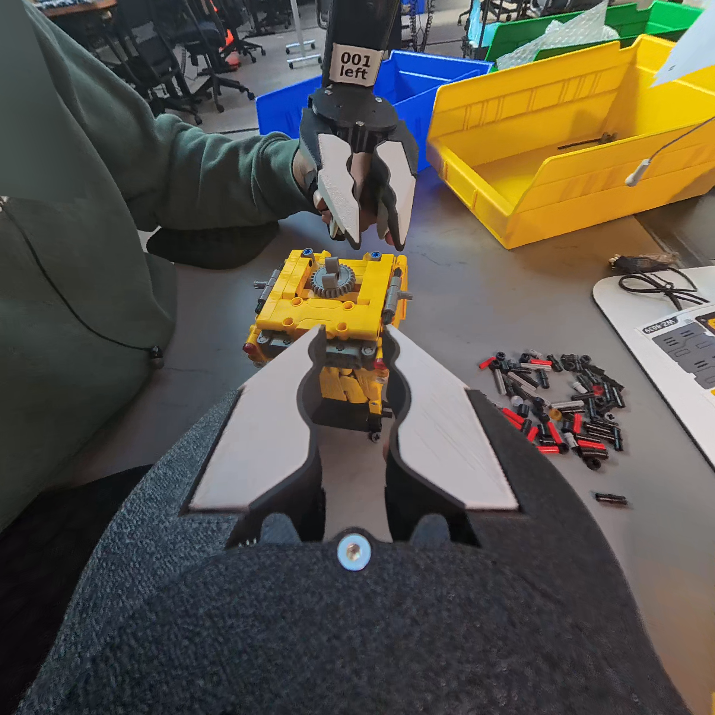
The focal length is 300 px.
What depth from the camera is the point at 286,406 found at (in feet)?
0.287

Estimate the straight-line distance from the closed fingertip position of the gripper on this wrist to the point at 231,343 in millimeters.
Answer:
202

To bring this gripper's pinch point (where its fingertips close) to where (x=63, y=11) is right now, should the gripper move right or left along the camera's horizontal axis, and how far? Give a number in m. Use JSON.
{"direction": "left", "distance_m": 1.912}

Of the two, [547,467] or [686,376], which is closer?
[547,467]

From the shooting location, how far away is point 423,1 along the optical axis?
3.588 meters

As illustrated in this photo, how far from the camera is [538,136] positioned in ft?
1.449

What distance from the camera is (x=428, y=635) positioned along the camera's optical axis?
0.042 m

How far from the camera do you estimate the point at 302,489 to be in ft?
0.230

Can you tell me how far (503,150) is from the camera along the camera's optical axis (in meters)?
0.444

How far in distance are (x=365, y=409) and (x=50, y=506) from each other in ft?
0.756

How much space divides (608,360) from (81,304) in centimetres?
44.0

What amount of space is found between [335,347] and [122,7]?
364.3cm

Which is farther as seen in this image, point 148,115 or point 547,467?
point 148,115

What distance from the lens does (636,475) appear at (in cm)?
20.0

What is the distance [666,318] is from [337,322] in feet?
0.961

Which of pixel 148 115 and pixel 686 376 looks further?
pixel 148 115

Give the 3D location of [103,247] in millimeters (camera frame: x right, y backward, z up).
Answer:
(-228, -270, 99)

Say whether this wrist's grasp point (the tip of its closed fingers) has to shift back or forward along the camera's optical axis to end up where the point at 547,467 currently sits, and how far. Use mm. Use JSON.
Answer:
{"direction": "back", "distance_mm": 82}

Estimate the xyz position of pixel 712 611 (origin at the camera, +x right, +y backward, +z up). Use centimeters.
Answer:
(18.8, -15.9, -13.5)

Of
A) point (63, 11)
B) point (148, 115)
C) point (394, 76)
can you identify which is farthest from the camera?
point (63, 11)

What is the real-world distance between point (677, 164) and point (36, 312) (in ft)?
1.923

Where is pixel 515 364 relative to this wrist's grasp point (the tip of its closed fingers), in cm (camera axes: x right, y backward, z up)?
(13.2, -9.9, -2.0)

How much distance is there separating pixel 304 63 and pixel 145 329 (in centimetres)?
512.9

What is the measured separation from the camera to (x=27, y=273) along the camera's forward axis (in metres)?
0.214

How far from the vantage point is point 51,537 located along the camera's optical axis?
0.647 ft

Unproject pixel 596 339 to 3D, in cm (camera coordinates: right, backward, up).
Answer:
(21.0, -26.4, 1.6)

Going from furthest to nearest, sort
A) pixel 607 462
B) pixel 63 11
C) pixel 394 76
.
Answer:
pixel 63 11 > pixel 394 76 > pixel 607 462
